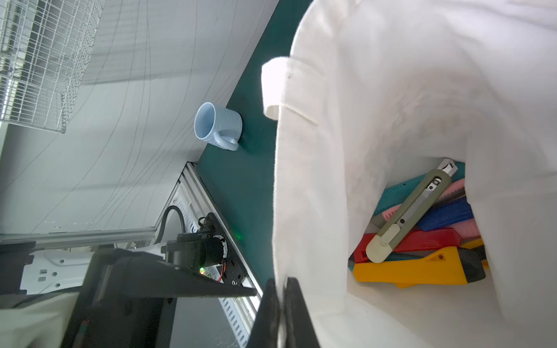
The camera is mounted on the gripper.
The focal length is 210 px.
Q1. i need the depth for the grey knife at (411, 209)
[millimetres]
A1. roughly 300 mm

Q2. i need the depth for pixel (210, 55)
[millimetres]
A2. roughly 538 mm

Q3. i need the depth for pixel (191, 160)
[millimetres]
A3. roughly 693 mm

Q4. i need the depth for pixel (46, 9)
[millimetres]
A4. roughly 345 mm

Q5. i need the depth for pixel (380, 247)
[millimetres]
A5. roughly 310 mm

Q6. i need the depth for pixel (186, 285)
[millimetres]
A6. roughly 140 mm

